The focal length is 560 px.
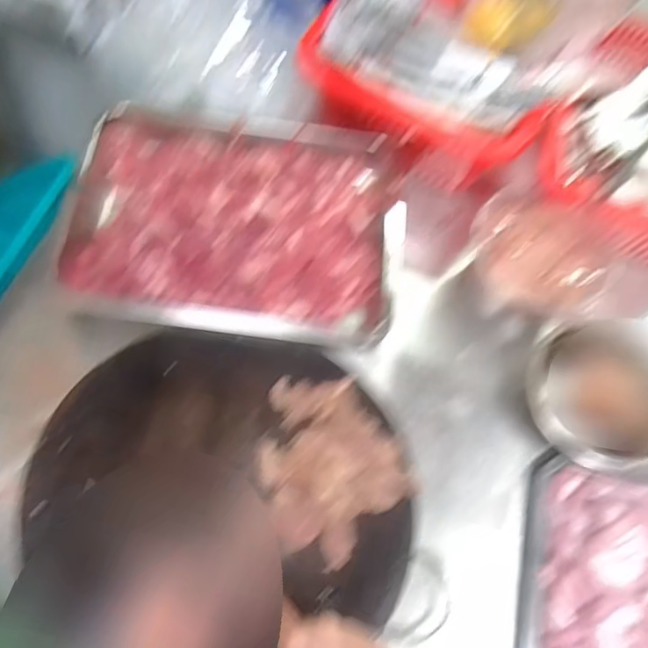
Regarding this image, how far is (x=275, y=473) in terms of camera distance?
477 millimetres

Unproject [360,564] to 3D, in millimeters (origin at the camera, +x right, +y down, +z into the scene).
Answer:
(31, 205, 461)

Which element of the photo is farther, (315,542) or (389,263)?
(389,263)

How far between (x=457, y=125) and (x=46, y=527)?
0.553m

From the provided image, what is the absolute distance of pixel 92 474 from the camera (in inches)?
18.64

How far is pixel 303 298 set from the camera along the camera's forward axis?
57.1cm

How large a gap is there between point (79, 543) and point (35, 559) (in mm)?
36

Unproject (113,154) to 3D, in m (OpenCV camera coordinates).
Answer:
(-0.233, -0.186, 0.619)

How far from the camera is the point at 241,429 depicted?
0.499 m

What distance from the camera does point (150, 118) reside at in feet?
2.086

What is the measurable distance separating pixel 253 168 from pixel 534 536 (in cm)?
46.4

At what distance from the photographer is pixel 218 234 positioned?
1.796ft

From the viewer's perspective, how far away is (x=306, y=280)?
0.568 m

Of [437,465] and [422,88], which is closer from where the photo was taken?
[437,465]

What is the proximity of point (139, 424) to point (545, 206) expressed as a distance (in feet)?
1.505

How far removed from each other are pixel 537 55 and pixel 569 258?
211mm

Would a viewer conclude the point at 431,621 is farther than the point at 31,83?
No

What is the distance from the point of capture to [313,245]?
1.880 feet

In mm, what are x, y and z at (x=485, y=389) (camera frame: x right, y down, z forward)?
(169, 70, 588)

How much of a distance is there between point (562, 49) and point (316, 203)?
0.295 metres

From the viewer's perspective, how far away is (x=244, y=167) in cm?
61.4

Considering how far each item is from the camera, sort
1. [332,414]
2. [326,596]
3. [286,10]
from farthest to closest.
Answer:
[286,10]
[332,414]
[326,596]

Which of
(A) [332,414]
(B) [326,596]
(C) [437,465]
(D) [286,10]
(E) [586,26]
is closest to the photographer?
(B) [326,596]
